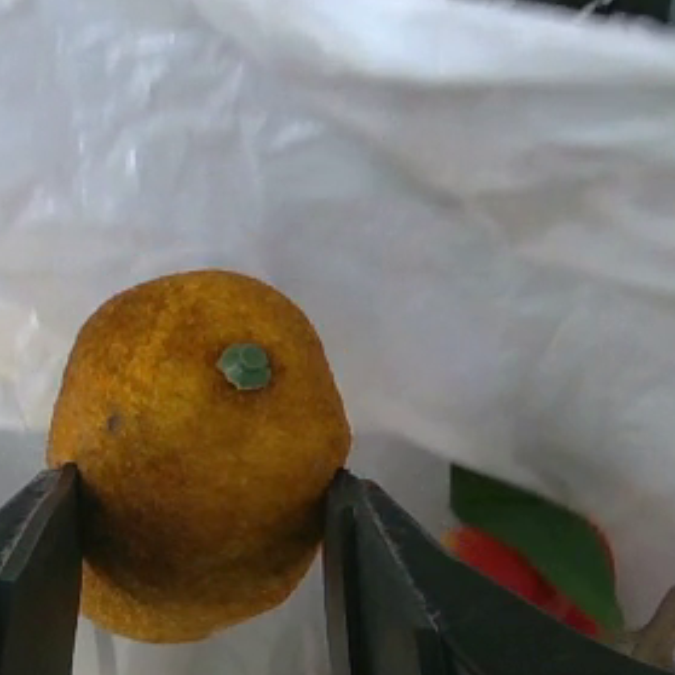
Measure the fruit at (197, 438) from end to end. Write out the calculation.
Actual span ≈ 5.3 cm
Edge pixels: (162, 280), (239, 620)
Span in the image = √((239 - 162)² + (620 - 280)²) = 349 px
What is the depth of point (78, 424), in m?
0.137
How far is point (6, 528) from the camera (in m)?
0.116
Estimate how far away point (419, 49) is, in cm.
11.9
